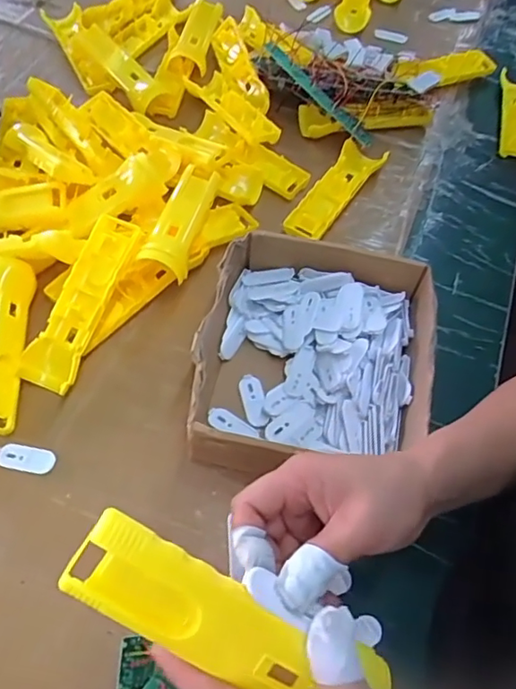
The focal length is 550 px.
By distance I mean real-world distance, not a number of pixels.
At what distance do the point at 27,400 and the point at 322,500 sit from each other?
30.5 centimetres

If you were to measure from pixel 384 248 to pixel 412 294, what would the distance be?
3.58 inches

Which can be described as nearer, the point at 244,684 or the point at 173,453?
the point at 244,684

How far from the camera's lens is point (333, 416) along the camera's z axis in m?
0.462

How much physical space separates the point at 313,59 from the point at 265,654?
0.685 meters

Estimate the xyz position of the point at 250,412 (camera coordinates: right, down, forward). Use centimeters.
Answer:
(-0.7, 6.0, 47.9)

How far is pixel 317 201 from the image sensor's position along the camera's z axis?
0.606 m

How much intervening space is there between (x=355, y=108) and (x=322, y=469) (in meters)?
0.516

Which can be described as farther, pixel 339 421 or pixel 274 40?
pixel 274 40

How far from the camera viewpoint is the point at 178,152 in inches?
23.21

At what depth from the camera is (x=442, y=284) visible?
56.7 centimetres

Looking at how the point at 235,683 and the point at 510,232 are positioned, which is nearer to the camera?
the point at 235,683

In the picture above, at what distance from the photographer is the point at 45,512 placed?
430 millimetres

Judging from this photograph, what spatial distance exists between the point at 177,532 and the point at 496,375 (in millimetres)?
323

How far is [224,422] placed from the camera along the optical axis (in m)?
0.472

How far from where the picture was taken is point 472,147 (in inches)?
26.88

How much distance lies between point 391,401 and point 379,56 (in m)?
0.500

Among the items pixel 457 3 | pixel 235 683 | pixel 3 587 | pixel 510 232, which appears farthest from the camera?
pixel 457 3

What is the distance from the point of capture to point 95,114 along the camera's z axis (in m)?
0.645

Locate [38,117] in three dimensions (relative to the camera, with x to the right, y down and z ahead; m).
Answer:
(-0.254, -0.263, 0.639)

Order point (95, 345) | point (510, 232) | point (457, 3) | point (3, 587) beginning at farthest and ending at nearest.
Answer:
point (457, 3) > point (510, 232) > point (95, 345) > point (3, 587)

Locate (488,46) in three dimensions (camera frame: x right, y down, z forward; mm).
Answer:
(341, -441, 803)

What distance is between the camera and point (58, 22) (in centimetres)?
75.7
